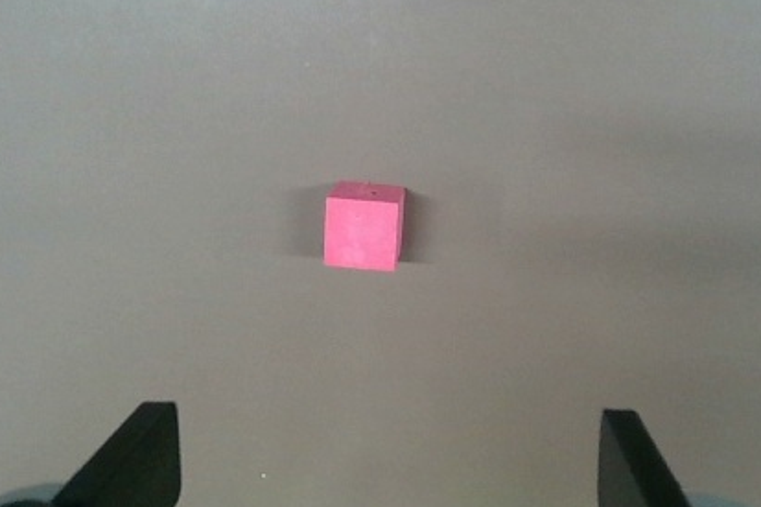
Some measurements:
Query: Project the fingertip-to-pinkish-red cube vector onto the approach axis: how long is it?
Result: 0.419 meters
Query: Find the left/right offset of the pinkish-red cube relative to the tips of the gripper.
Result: Left 0.047 meters
